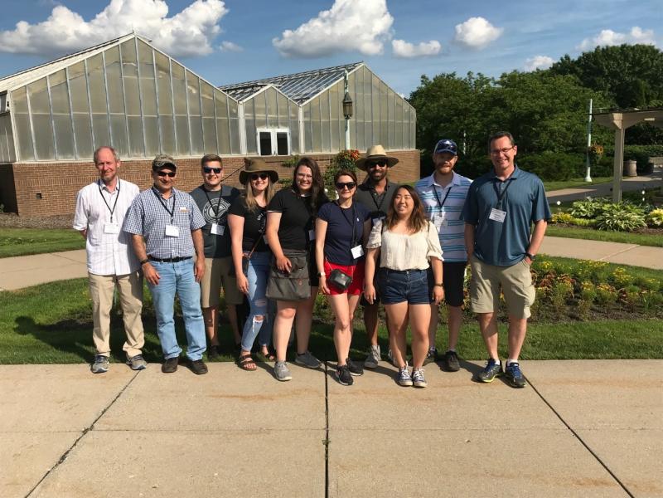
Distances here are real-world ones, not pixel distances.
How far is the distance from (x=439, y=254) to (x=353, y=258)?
2.12 feet

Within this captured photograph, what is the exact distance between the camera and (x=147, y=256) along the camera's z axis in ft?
14.1

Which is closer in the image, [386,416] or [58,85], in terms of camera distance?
[386,416]

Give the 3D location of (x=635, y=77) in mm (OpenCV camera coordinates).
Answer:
(35007, -19724, 63344)

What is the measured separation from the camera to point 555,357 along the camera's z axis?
186 inches

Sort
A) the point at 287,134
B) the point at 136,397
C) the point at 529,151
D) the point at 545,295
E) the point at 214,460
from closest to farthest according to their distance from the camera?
the point at 214,460 < the point at 136,397 < the point at 545,295 < the point at 287,134 < the point at 529,151

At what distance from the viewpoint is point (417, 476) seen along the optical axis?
2971 mm

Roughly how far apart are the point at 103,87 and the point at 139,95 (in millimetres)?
1314

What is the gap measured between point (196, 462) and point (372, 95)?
26.2 m

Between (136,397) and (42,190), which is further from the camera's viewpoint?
(42,190)

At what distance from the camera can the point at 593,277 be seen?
6.94 metres

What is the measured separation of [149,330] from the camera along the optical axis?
5.65 metres

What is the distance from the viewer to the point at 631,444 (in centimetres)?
326

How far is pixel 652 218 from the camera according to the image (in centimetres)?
1155

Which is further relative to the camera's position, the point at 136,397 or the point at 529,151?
the point at 529,151

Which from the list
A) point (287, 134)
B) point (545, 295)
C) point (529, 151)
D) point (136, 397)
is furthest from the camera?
point (529, 151)

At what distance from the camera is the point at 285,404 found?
387 centimetres

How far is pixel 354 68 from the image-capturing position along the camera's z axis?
87.1 feet

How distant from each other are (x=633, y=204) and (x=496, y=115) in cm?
1679

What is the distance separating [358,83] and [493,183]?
24.1m

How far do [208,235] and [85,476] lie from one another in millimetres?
2126

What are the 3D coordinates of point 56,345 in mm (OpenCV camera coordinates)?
(-2574, 904, 5148)

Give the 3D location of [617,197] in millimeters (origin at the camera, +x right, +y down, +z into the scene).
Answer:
(7188, -1279, 13797)
